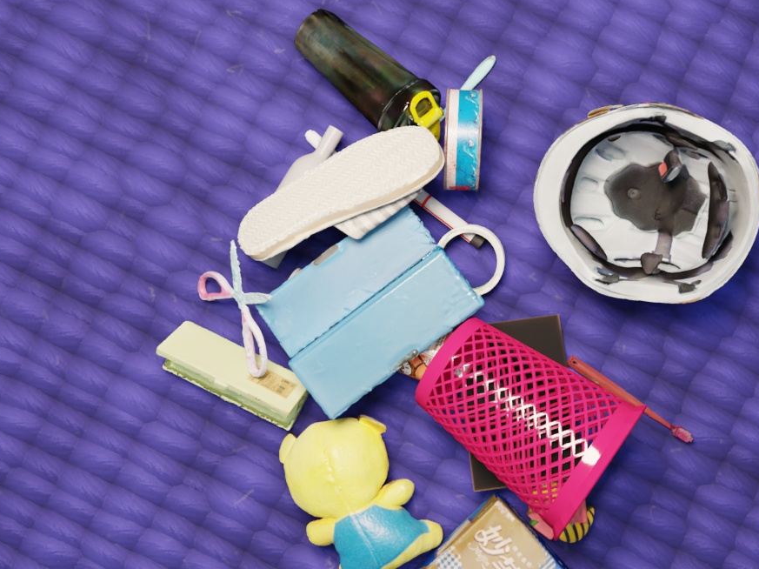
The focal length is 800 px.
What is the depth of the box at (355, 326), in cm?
95.9
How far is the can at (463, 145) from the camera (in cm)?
101.5
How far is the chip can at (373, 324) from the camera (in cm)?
101.7
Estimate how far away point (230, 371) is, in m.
0.982
